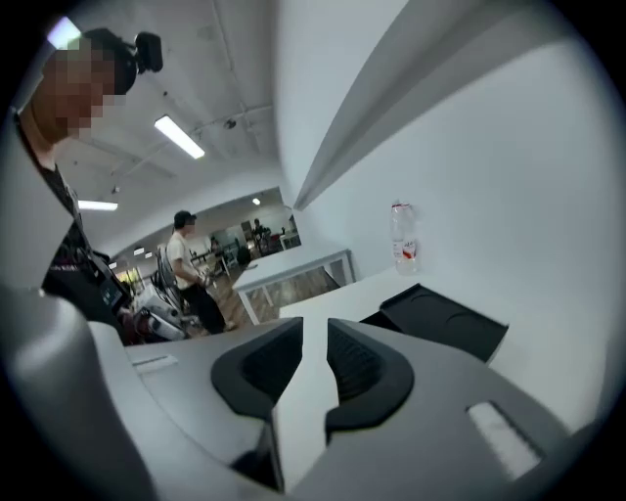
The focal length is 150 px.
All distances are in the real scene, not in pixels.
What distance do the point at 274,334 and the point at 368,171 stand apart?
80.2 centimetres

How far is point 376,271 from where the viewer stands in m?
0.914

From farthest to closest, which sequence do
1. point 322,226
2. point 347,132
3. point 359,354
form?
1. point 322,226
2. point 347,132
3. point 359,354

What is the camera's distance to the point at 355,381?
0.233 feet

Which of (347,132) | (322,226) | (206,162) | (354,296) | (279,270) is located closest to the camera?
(354,296)

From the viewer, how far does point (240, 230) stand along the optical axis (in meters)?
4.200

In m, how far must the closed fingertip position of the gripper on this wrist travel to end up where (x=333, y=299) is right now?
0.465

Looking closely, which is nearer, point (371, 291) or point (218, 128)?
point (371, 291)

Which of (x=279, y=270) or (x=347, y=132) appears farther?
(x=279, y=270)

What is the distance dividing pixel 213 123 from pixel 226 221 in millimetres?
2814

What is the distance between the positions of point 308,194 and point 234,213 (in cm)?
314.8

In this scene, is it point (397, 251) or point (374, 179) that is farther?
point (374, 179)

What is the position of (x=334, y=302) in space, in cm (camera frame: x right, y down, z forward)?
(7.0, 20.3, 52.2)

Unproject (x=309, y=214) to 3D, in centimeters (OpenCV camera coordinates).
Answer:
(-9.2, -55.8, 246.3)

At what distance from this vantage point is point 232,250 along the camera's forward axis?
4.189 m

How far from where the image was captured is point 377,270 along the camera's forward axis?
0.898m

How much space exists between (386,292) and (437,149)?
1.628 feet

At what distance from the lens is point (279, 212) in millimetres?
4432

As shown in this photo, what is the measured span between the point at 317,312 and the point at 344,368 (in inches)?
17.11

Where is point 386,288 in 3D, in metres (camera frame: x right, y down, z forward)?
(0.268, 0.151, 0.510)

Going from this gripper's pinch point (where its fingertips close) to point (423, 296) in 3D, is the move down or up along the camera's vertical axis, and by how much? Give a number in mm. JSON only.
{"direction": "down", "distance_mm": 66}

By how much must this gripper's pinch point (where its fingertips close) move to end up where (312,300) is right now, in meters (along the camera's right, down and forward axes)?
(-0.003, 0.160, 0.466)

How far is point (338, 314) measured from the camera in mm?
452

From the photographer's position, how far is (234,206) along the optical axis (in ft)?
13.171

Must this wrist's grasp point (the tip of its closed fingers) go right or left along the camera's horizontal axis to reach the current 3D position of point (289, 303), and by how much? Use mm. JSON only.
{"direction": "left", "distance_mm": 364}

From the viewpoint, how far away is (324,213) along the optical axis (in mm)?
1669

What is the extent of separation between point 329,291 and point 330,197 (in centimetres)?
131.2
